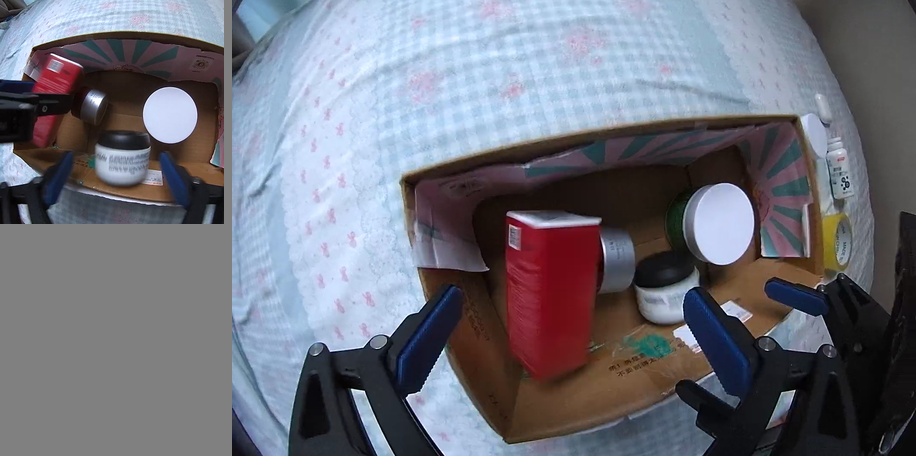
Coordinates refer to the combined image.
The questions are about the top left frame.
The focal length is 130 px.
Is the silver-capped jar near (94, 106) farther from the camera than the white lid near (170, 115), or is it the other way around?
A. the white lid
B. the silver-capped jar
B

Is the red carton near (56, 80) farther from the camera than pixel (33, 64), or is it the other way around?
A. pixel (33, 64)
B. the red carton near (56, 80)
A

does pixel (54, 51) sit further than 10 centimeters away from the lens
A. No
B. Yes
B

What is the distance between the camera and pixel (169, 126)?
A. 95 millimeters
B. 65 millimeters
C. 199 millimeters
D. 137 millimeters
D

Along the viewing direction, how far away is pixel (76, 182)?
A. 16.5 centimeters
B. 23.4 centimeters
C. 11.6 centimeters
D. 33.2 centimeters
C

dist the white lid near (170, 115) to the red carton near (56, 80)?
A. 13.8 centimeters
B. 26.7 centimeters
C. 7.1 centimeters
A

